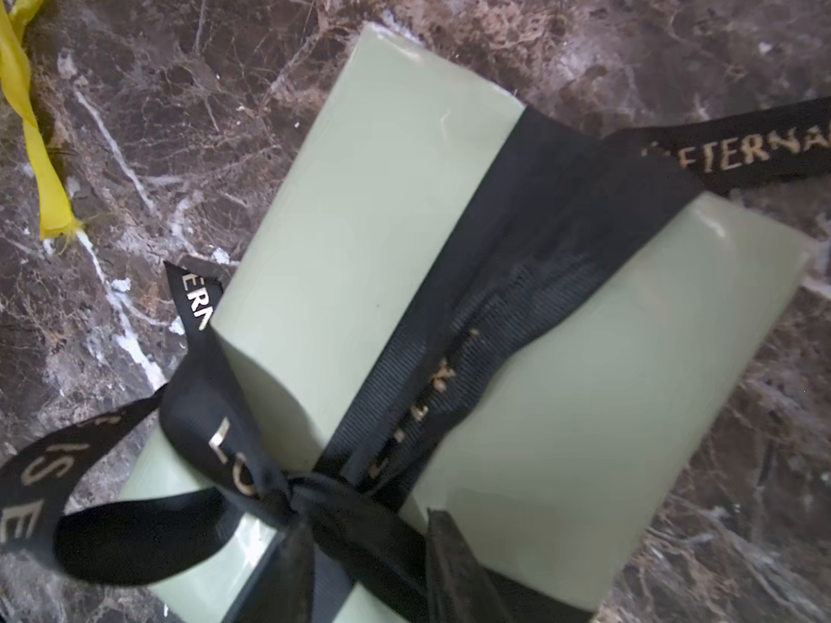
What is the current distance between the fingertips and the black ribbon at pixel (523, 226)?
81 mm.

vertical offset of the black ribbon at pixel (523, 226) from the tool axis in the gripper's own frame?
63 mm up.

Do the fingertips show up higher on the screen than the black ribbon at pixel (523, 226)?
No.

